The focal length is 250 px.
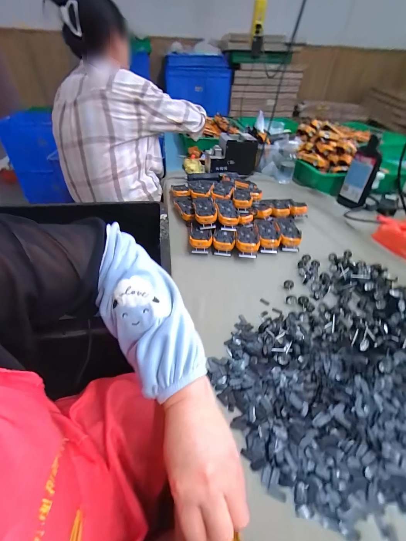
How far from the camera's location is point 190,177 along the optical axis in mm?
931

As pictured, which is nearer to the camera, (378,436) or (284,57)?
(378,436)

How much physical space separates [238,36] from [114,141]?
4.474 feet

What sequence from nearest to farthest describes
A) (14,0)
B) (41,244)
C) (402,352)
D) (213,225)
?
(41,244), (402,352), (213,225), (14,0)

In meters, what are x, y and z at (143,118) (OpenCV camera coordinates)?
(-0.201, -0.516, 0.843)

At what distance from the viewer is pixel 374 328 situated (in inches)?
16.44

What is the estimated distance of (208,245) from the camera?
1.907ft

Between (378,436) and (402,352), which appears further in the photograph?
(402,352)

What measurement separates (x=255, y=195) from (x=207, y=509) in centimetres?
73.9

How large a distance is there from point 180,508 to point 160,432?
200mm

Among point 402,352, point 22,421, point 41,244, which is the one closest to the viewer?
point 22,421

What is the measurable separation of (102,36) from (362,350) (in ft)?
3.60

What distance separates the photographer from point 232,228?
622 millimetres

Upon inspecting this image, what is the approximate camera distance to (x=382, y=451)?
0.966 ft

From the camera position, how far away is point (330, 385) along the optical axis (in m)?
0.35

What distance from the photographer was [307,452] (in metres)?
0.29

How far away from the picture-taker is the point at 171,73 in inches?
75.17

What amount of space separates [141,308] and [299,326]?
0.966 feet

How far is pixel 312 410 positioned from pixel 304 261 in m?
0.33

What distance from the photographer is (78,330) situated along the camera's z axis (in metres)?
0.48

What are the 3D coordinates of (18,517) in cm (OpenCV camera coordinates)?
(-12.9, 17.2, 17.3)

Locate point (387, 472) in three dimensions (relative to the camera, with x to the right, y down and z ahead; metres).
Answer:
(0.209, 0.228, 0.280)
